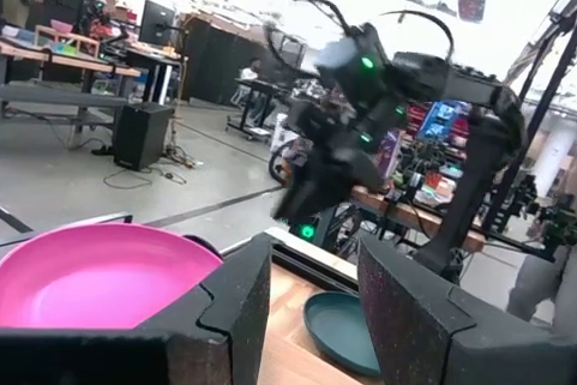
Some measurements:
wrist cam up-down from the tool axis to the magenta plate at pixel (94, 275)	down 0.132 m
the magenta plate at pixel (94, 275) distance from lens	0.337 m
